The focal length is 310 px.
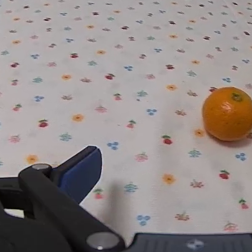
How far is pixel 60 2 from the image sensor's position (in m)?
0.354

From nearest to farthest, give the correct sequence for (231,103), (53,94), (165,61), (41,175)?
1. (41,175)
2. (231,103)
3. (53,94)
4. (165,61)

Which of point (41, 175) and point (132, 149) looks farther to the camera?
point (132, 149)

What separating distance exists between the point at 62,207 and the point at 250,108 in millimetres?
157

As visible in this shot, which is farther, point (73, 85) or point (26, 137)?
point (73, 85)

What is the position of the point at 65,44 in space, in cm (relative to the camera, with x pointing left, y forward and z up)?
(6.1, 28.9, 7.6)

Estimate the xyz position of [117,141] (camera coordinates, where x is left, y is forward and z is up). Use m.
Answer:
(0.006, 0.212, -0.011)

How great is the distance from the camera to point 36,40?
0.293m

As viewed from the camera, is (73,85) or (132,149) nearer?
(132,149)

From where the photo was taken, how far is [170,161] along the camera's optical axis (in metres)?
0.202

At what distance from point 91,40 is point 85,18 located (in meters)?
0.048

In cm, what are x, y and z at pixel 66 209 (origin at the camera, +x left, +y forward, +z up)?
(1.7, 8.0, -2.2)

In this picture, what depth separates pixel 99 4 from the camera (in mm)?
355

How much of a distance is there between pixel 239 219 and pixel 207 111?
76 mm

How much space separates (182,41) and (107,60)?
8.4 centimetres

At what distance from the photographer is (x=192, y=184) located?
18.9cm

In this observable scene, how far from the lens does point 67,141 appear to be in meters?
0.210

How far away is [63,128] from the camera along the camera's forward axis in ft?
0.714

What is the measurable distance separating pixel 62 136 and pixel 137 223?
3.16 inches

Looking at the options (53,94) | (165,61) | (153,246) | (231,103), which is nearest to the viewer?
(153,246)

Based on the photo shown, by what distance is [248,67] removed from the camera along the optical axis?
278 mm

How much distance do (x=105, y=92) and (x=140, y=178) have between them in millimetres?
83

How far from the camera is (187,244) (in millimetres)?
62
